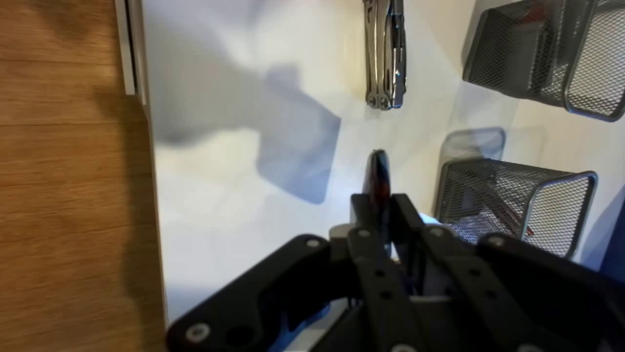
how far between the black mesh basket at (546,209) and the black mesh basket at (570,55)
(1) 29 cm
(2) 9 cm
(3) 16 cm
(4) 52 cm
(3)
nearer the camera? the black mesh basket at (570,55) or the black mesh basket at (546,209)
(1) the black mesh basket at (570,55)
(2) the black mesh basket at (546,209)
(1)
